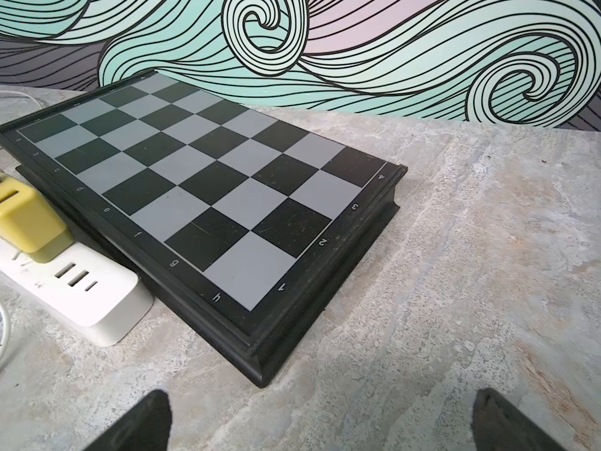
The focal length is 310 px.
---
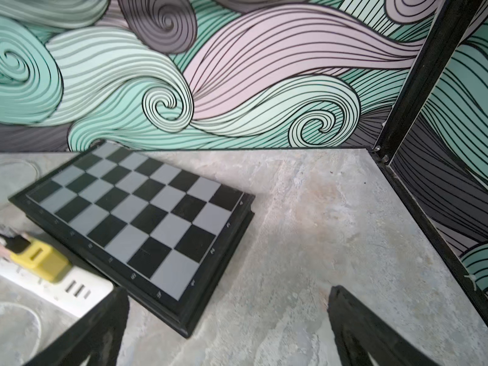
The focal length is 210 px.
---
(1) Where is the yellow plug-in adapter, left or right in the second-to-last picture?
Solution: Left
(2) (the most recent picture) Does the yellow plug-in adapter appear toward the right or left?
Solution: Left
